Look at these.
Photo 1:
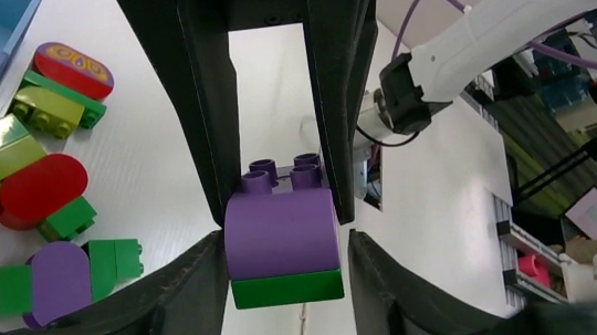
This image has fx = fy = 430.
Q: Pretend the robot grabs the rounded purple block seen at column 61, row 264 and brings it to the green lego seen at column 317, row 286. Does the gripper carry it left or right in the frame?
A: right
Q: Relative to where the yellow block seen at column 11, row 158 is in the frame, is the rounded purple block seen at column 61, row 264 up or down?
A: down
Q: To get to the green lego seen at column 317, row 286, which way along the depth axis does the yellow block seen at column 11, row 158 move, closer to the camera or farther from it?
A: closer
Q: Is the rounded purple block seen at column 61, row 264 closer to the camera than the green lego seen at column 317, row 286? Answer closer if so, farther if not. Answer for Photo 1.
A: farther
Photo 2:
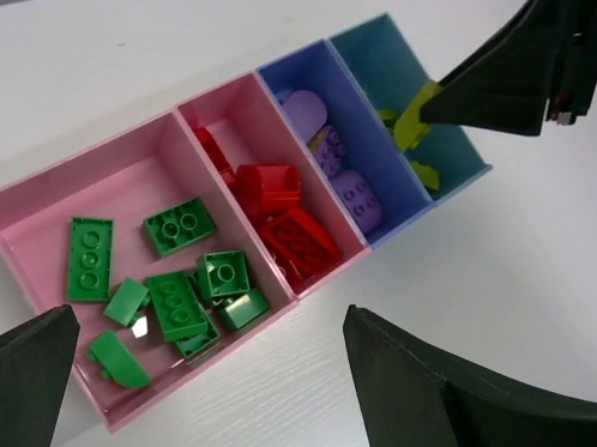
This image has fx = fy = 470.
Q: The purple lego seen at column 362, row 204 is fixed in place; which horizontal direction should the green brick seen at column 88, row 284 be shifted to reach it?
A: right
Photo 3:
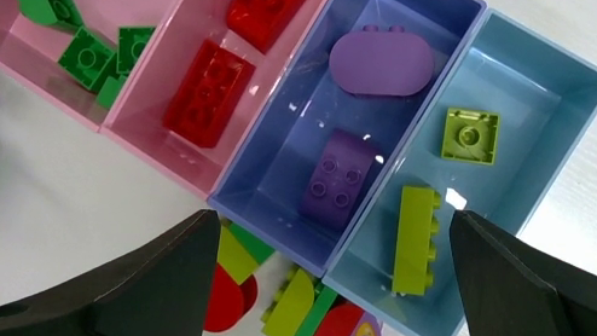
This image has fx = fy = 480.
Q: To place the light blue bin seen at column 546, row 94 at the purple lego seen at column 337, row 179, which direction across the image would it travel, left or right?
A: left
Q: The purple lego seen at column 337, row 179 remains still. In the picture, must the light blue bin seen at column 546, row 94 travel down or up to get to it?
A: down
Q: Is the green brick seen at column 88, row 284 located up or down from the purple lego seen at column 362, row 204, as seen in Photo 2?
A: down
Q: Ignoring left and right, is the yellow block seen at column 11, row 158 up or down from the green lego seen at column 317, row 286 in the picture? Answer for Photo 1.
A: up
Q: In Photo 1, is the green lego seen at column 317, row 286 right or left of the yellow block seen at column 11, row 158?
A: right
